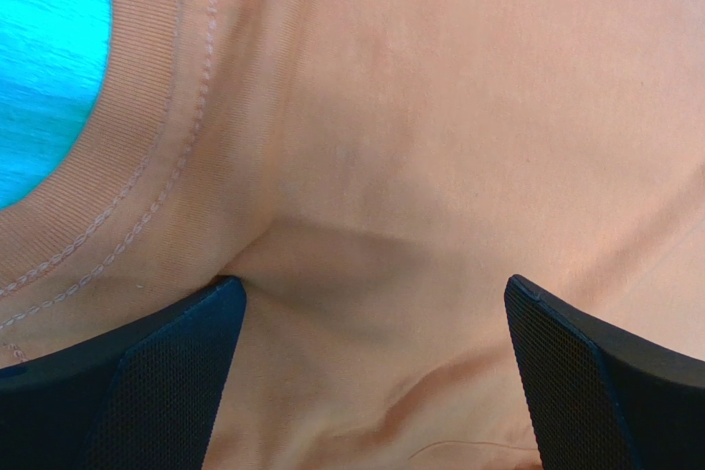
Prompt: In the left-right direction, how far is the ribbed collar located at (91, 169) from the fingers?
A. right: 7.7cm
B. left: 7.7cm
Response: B

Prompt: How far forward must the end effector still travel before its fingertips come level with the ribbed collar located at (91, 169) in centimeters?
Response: 1.4cm

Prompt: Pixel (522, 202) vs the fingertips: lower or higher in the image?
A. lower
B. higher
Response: B

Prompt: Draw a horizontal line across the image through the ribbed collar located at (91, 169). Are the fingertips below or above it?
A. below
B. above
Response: A

